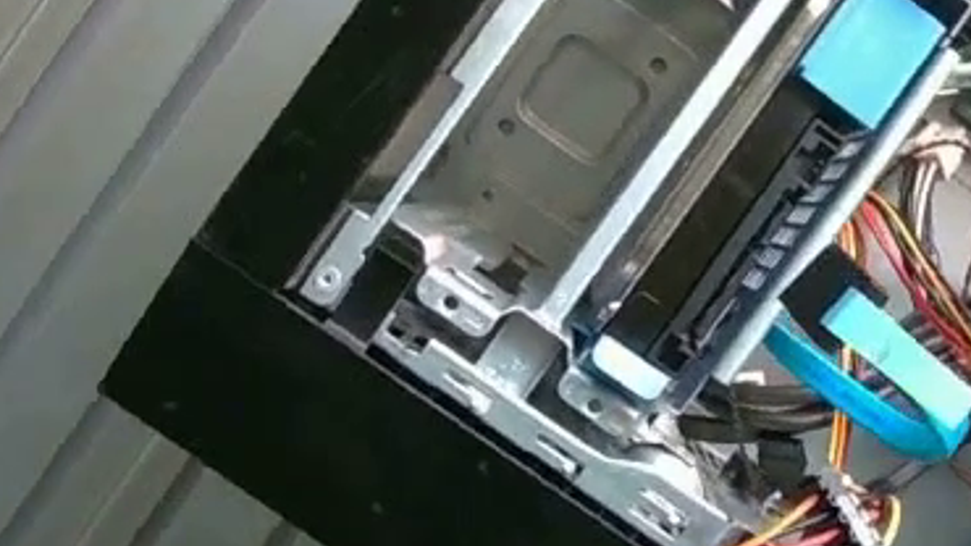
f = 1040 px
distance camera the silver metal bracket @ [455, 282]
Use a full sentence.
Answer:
The z-distance from the camera to the silver metal bracket @ [455, 282] is 0.214 m.
